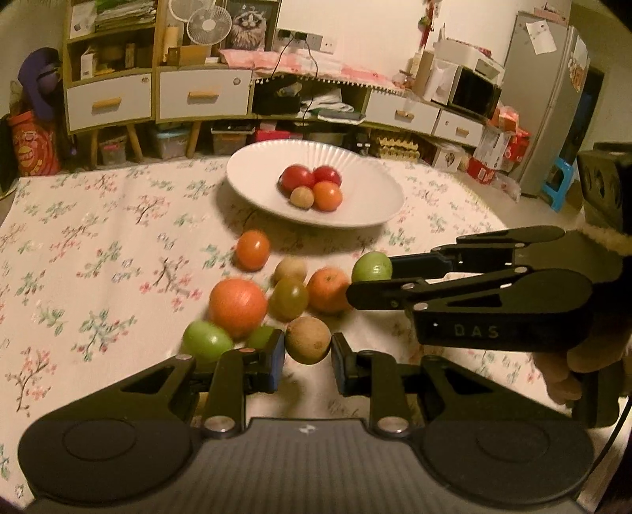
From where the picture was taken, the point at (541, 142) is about 1451 millimetres away.
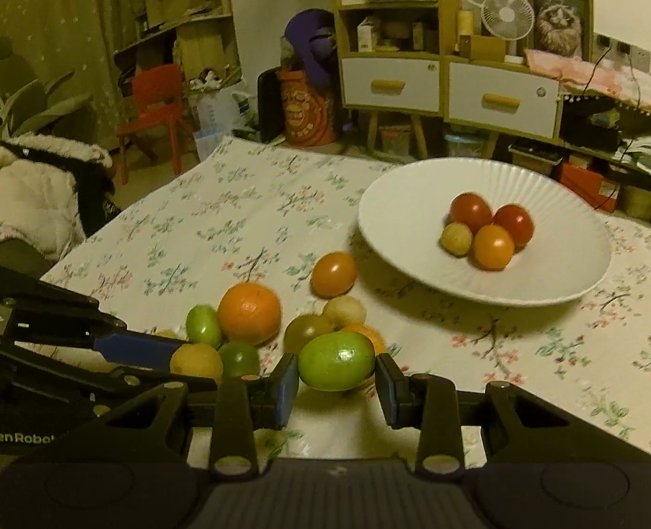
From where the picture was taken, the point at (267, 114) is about 1411 millimetres away.
